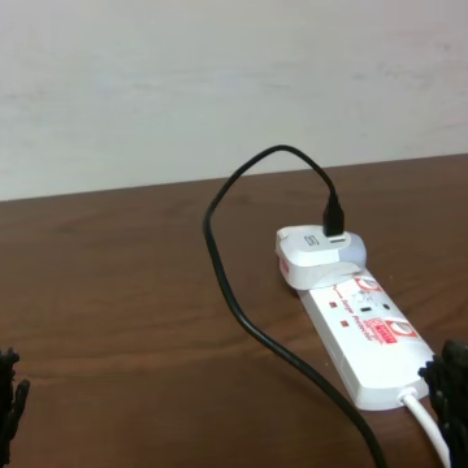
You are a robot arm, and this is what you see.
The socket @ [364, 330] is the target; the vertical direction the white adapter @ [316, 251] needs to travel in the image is down.
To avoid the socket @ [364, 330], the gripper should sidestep left.
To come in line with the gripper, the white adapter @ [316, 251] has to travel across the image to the left.
